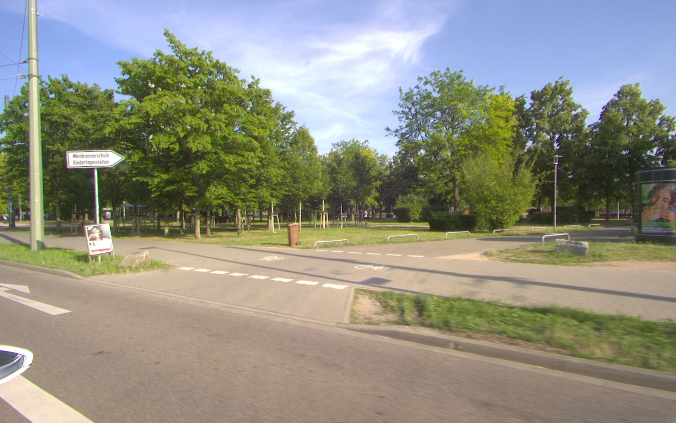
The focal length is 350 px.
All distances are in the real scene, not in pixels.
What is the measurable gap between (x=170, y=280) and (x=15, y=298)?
2738 millimetres

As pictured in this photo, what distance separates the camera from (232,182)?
18810mm

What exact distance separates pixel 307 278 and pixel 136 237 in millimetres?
16232

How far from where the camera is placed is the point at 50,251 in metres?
13.2

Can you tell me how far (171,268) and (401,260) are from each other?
255 inches

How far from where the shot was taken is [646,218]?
12484 millimetres

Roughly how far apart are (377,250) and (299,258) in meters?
3.10

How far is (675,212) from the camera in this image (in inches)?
465

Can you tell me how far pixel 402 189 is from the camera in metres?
51.6

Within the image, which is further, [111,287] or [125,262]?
[125,262]

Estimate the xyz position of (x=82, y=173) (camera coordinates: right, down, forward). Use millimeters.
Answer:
(-18190, -3036, 24598)

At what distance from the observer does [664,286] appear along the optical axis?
20.9 feet

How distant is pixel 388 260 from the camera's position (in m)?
9.98

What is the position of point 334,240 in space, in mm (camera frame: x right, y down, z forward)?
(-191, 1034, 16718)

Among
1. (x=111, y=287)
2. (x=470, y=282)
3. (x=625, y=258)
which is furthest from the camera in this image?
(x=625, y=258)

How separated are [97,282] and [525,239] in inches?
679

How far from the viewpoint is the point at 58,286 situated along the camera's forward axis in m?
7.88

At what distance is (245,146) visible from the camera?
1769cm

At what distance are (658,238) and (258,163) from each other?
16.4 metres

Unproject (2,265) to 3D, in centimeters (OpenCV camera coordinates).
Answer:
(-1129, 153, 1163)

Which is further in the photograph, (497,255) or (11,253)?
(11,253)

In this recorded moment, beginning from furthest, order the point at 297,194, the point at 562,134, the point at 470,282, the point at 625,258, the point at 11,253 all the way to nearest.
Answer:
the point at 562,134 → the point at 297,194 → the point at 11,253 → the point at 625,258 → the point at 470,282

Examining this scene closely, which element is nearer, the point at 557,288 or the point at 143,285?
the point at 557,288
